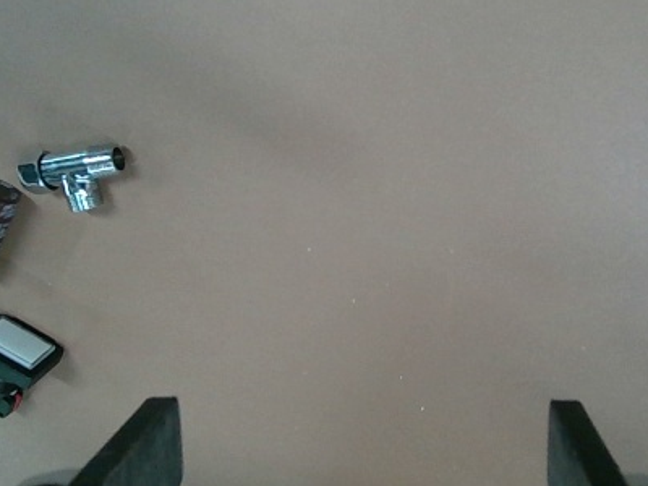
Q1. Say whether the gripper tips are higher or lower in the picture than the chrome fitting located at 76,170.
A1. The gripper tips are lower in the picture.

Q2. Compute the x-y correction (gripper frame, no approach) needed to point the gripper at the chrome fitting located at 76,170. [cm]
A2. Move 18.4 cm to the left and 6.0 cm up.

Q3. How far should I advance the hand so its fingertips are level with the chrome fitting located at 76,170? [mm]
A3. 213 mm ahead.

